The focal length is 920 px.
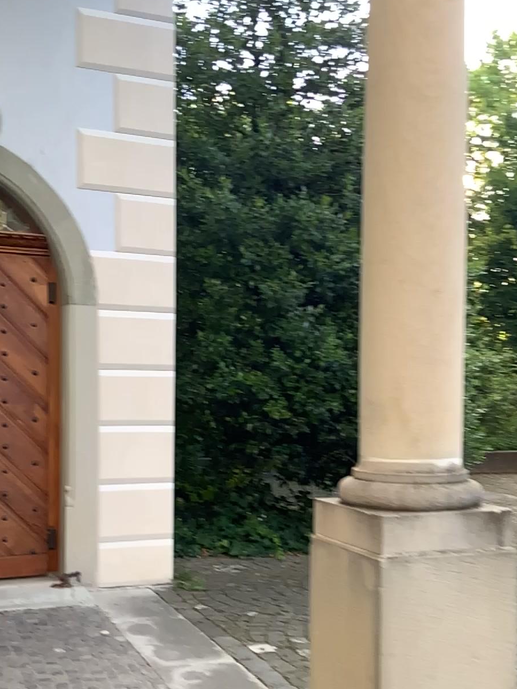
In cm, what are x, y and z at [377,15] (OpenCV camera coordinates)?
(32, -89, 254)

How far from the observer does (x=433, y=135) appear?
92.5 inches

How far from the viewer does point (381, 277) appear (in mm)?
2385

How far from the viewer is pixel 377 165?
8.11 ft

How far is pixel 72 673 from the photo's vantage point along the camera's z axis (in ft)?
13.2

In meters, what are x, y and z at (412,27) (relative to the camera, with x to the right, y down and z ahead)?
(0.40, -0.82, 2.43)

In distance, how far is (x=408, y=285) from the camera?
2.33m

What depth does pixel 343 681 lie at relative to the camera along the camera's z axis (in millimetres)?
2456

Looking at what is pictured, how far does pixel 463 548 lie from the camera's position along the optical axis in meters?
2.23

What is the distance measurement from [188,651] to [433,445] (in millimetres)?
2585

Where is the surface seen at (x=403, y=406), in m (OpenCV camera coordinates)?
(0.38, 0.16, 2.36)

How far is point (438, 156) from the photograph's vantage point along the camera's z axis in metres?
2.34

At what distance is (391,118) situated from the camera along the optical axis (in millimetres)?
2465
